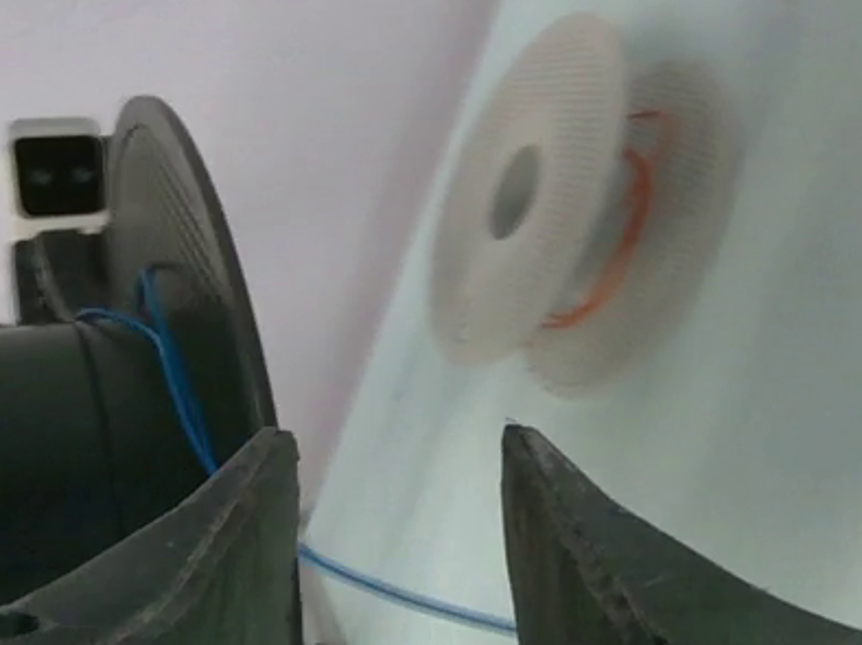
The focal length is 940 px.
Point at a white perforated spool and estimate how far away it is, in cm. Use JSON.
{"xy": [475, 285], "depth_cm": 51.7}
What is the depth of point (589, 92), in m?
0.455
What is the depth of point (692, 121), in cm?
48.9
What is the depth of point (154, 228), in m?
0.268
